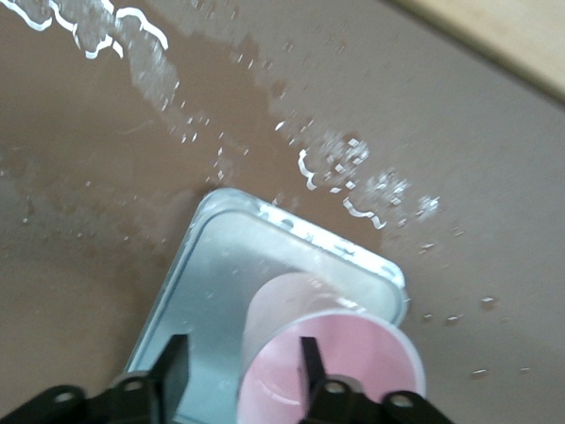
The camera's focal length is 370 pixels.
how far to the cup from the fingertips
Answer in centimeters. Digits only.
6.6
